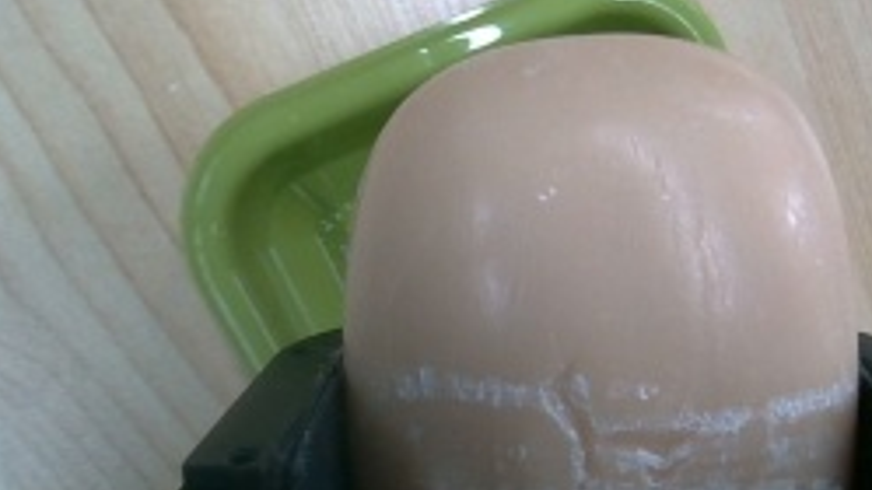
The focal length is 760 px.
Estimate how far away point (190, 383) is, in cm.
15.2
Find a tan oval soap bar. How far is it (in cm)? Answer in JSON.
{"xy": [597, 316], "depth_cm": 7.1}
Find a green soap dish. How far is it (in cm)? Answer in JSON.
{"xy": [274, 180], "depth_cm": 12.9}
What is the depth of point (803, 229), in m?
0.075
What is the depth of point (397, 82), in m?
0.119
